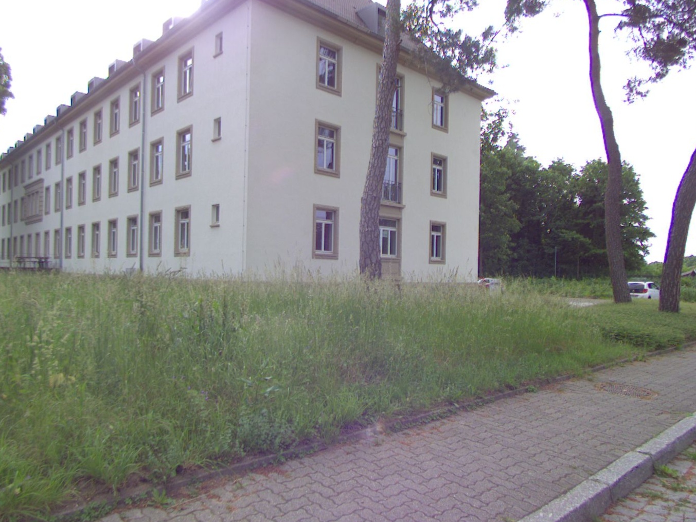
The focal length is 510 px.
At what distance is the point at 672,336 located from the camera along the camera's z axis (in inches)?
430

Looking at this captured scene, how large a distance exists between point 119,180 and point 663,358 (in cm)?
2736

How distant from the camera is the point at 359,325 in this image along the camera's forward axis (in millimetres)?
5878

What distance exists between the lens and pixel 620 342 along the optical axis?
9.95m

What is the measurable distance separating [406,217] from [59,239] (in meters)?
26.5

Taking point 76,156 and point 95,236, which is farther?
point 76,156

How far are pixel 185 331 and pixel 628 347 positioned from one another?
826 cm

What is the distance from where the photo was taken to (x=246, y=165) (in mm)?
19385

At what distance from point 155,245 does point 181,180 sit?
14.7 feet

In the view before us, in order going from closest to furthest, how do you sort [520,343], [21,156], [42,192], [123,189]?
[520,343] < [123,189] < [42,192] < [21,156]

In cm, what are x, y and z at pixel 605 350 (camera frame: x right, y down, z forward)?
(425, 144, 891)

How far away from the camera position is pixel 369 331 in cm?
586

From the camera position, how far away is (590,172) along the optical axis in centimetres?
6584

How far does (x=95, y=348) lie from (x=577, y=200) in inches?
2954

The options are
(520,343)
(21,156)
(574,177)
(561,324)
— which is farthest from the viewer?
(574,177)

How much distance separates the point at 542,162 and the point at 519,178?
141 inches

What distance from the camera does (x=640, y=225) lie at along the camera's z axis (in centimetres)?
6154

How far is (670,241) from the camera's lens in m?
15.8

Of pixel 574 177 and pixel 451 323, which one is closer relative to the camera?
pixel 451 323

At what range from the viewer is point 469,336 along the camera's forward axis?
7.12 meters

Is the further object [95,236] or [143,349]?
[95,236]

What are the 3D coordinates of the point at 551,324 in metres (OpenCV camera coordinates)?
(3.25, 0.99, 8.56)

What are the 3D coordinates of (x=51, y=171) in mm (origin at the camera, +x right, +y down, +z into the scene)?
(-23348, -6851, 38479)
